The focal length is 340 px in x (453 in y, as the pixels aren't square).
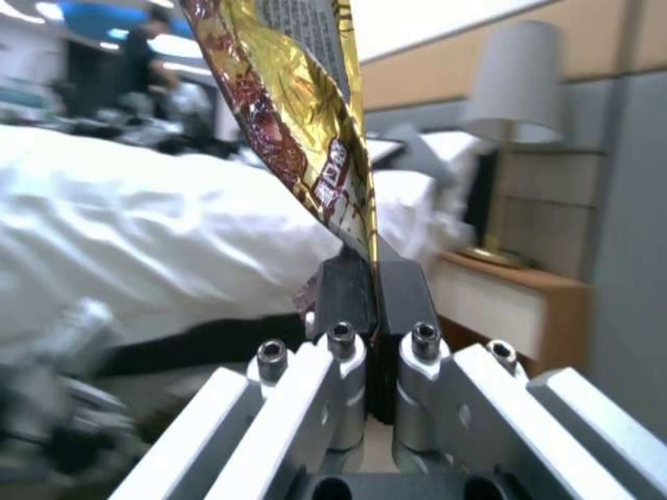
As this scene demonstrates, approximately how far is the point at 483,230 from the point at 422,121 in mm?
555

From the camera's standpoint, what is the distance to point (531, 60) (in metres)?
1.005

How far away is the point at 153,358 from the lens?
713 mm

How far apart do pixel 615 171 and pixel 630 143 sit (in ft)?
0.209

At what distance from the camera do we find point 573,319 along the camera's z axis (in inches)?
37.97

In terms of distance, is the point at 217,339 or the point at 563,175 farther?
the point at 563,175

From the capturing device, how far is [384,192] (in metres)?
0.956

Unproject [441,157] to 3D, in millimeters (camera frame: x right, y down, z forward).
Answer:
(388, -255, 1222)

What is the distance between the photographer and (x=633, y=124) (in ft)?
3.097

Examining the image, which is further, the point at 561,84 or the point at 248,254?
the point at 561,84

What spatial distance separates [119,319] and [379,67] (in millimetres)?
1645

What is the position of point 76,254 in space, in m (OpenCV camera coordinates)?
(-0.435, 0.003, 0.564)

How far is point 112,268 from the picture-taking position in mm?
596

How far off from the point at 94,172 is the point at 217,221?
21.8cm

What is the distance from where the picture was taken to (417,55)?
1.643m

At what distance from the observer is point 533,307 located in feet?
2.866

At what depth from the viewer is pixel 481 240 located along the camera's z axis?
1265 millimetres

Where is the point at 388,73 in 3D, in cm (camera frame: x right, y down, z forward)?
(29.0, -71.8, 180.5)

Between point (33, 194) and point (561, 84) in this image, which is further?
point (561, 84)

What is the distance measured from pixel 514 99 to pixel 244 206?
0.824 m

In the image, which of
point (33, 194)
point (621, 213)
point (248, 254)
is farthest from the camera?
point (621, 213)

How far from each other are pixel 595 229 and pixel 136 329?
1.247 meters

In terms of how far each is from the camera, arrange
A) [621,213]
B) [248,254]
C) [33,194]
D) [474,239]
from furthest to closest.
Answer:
[474,239], [621,213], [248,254], [33,194]
